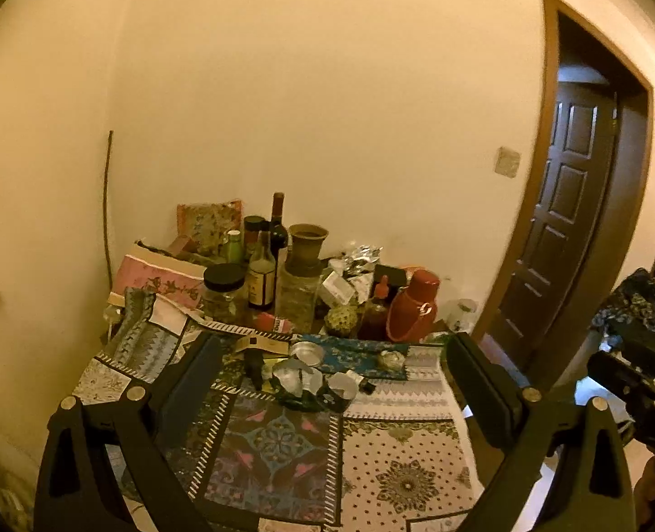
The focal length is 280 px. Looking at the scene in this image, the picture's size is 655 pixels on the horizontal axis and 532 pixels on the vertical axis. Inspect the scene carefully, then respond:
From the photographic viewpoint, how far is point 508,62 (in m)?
0.546

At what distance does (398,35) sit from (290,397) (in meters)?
0.896

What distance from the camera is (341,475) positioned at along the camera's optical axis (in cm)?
33.5

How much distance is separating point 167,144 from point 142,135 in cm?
11.3

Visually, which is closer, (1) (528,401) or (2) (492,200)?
(1) (528,401)

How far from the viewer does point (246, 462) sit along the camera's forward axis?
1.099ft

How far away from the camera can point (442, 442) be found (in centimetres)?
39.2

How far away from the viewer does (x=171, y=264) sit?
62.3 centimetres

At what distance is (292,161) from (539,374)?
1.817 metres

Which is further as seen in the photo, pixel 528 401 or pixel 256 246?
pixel 256 246

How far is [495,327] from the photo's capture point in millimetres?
1739

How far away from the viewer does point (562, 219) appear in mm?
1183

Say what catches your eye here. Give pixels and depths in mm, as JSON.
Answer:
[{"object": "red flask", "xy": [413, 305], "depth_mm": 551}, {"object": "crumpled paper ball", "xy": [390, 358], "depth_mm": 541}, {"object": "patterned cloth", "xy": [402, 455], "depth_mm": 372}, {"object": "clay pot", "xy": [307, 242], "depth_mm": 556}, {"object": "foil dish", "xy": [307, 353], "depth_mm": 561}, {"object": "dark bag", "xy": [309, 385], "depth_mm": 457}]

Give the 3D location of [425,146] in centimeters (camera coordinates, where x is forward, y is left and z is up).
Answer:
(69.9, -27.5, 33.4)

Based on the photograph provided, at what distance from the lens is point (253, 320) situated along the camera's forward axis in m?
0.596

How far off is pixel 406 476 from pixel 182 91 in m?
1.054

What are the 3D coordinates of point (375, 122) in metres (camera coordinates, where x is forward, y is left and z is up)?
(0.678, -0.128, 0.386)
